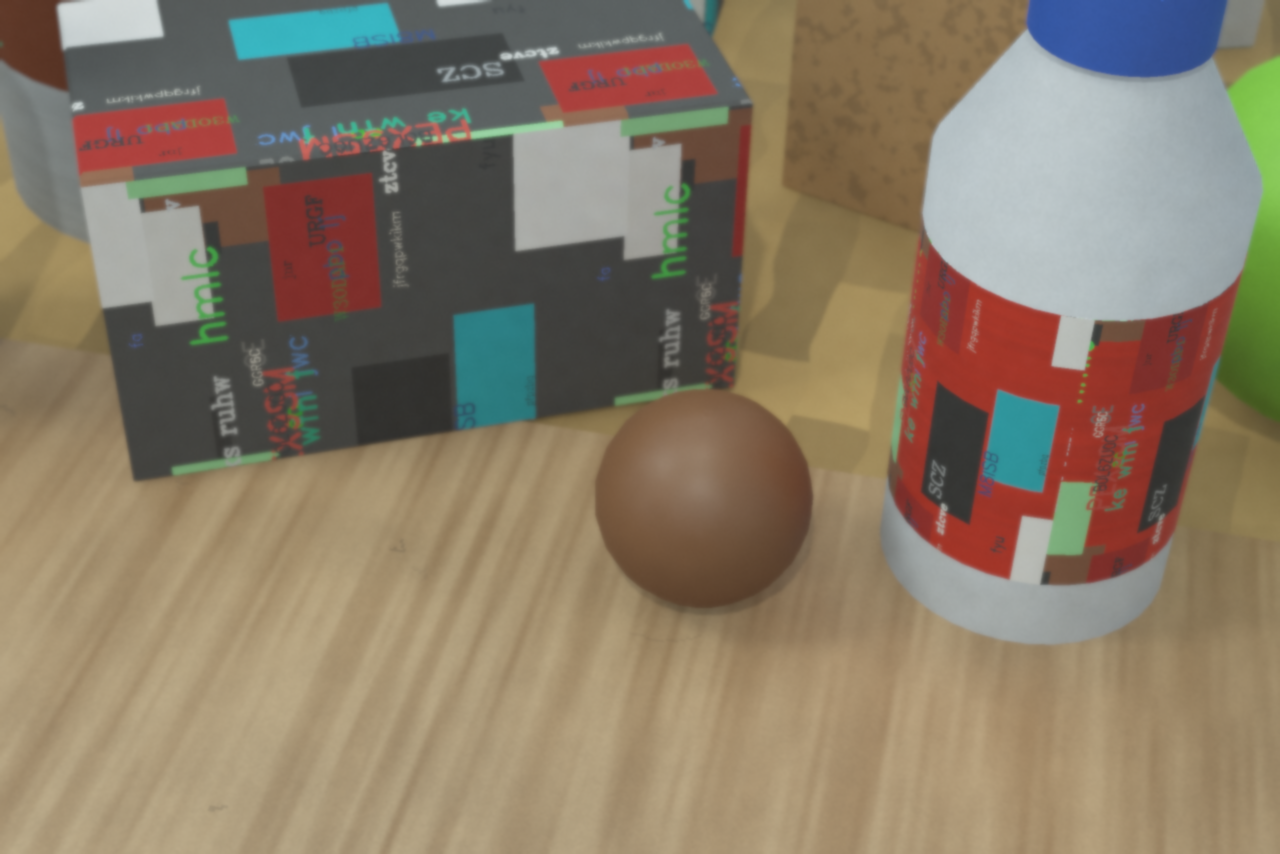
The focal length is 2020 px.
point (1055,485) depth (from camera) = 34 cm
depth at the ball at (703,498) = 35 cm
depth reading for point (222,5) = 40 cm
